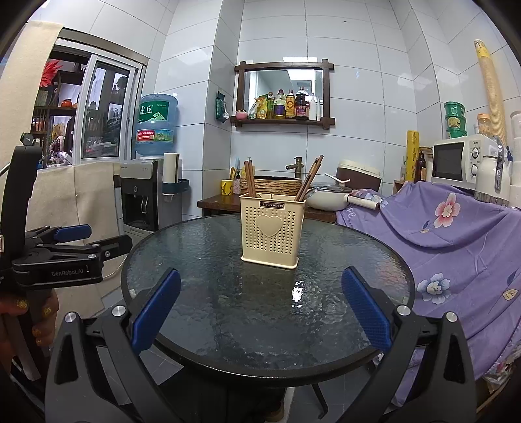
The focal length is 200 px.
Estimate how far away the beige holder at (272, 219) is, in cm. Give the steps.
True span ≈ 13.3 cm
Edge pixels: (241, 226), (300, 233)
Span in the image = sqrt((300 - 241)^2 + (233 - 226)^2) = 59 px
Distance from the camera = focal length * true span / span in the image = 200 * 13.3 / 59 = 45.1 cm
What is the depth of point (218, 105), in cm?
118.6
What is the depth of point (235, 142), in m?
1.514
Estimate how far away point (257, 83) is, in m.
1.370
